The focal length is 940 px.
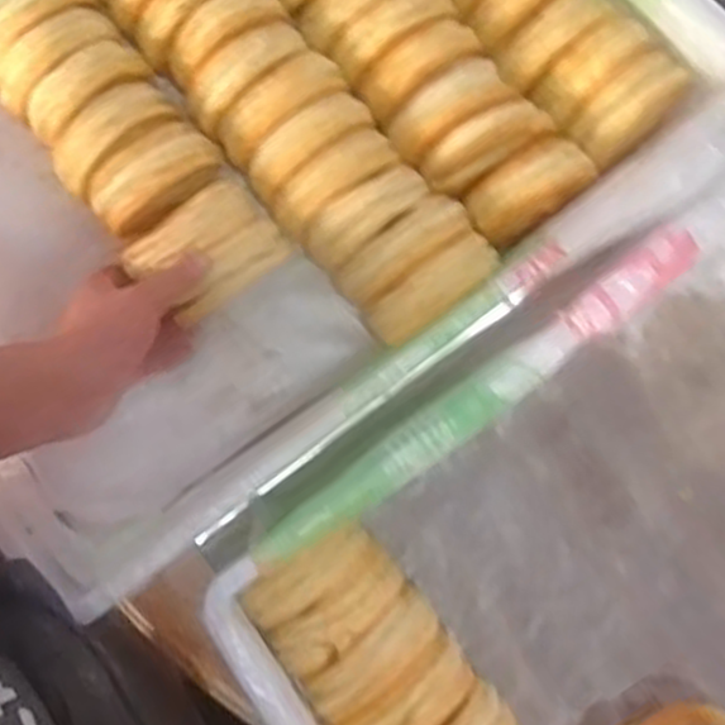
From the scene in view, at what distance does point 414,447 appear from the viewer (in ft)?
2.061

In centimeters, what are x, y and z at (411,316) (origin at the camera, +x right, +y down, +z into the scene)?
(3.1, -3.3, 65.5)

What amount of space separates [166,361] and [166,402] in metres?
0.048

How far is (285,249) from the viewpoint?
0.653 meters

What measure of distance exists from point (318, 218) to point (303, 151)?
4.8 centimetres

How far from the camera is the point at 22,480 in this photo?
0.646 metres

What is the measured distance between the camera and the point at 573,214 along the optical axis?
658 mm

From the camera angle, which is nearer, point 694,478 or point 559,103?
point 559,103

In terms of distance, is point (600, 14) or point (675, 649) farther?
point (675, 649)

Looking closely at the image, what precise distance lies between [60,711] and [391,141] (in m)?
0.419

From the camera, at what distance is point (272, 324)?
724 mm

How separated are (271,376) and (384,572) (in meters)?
0.159

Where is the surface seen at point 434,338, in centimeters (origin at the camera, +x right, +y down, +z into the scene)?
(4.4, -1.8, 63.1)

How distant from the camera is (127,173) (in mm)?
633

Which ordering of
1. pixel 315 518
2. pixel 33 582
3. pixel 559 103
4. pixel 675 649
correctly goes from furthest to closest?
1. pixel 675 649
2. pixel 559 103
3. pixel 315 518
4. pixel 33 582

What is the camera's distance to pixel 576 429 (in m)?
0.766

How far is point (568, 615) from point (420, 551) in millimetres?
113

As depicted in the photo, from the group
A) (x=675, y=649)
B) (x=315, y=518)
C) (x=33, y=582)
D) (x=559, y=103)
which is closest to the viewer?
(x=33, y=582)

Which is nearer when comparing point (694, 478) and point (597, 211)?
point (597, 211)

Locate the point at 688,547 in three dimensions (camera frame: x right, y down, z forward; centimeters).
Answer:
(22.8, 12.5, 76.0)

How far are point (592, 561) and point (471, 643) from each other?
0.350ft

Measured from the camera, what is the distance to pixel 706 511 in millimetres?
764

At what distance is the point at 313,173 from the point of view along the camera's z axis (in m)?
0.648
